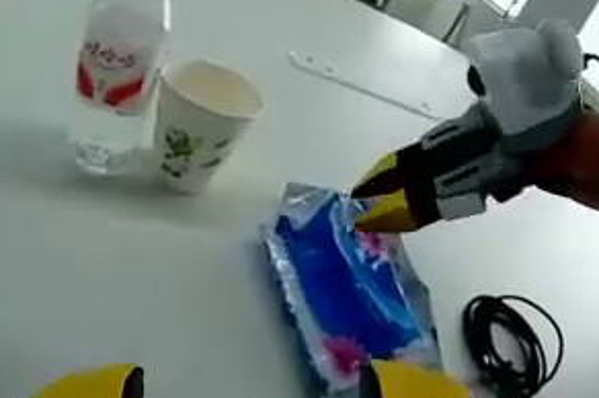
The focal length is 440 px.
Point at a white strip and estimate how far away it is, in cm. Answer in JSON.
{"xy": [364, 81], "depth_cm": 65.4}
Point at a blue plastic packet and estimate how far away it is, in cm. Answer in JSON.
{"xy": [347, 296], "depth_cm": 26.7}
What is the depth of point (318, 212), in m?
0.309
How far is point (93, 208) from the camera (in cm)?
28.0
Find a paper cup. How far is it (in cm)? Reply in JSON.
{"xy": [200, 122], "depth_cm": 27.7}
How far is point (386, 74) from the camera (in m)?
0.723
